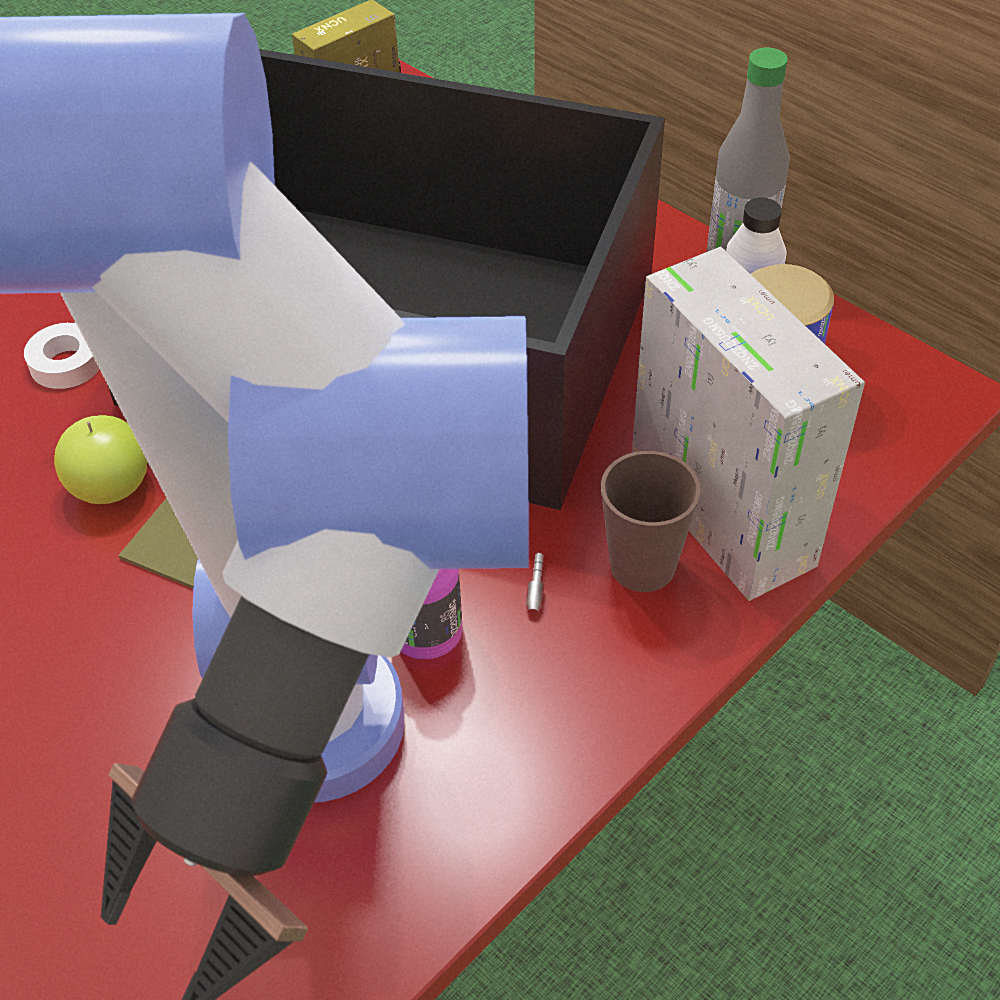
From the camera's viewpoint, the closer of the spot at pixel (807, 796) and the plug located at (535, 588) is the plug located at (535, 588).
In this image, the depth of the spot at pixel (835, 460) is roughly 95.6 centimetres.
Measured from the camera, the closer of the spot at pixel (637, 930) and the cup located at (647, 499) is the cup located at (647, 499).
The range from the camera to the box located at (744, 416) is 93.1 centimetres.
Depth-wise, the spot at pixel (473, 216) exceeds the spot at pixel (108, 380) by 70.9 centimetres.
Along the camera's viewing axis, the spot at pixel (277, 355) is 47.0 centimetres out.
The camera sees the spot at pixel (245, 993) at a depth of 85.0 centimetres.
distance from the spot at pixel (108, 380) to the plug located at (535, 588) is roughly 50.9 centimetres
